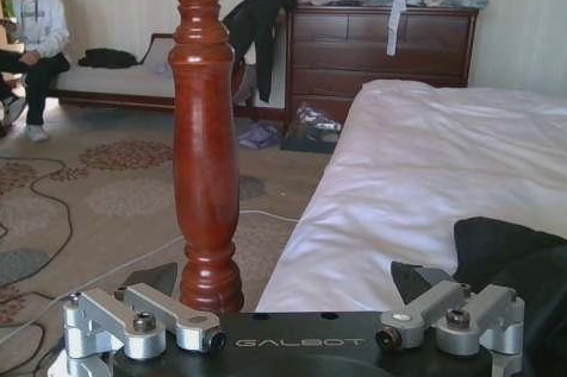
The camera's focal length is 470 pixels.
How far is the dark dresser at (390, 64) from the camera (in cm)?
295.9
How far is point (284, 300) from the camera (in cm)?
46.0
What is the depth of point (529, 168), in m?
0.801
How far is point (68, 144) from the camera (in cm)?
301.3
